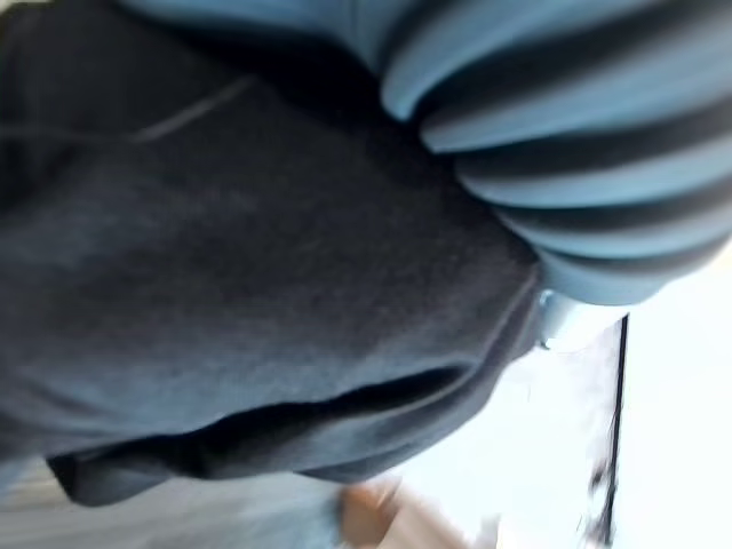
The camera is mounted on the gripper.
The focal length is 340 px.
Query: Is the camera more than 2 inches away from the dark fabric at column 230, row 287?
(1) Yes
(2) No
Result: 1
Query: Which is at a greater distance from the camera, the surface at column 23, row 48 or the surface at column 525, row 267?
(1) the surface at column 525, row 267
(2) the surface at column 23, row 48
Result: 1
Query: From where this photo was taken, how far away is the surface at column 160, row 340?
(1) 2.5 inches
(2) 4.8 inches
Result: 1
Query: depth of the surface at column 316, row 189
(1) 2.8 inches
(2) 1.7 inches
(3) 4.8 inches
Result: 1
